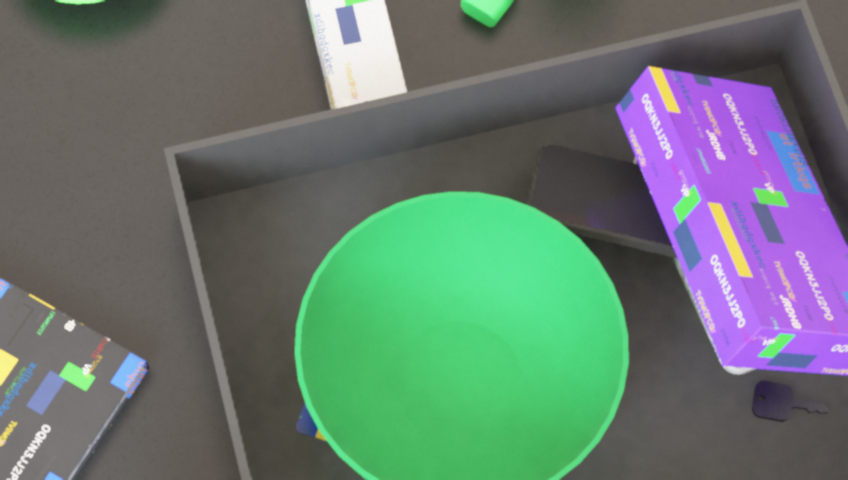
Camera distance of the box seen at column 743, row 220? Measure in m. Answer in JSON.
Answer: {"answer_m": 1.072}
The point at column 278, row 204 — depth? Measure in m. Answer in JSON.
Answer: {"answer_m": 1.185}
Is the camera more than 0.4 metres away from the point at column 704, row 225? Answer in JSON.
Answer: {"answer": true}
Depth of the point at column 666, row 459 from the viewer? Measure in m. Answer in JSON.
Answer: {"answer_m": 1.125}
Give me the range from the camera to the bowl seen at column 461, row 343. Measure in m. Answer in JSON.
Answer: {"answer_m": 1.146}
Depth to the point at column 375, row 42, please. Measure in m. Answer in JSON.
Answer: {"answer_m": 1.188}
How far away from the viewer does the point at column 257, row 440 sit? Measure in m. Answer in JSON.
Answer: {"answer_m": 1.127}
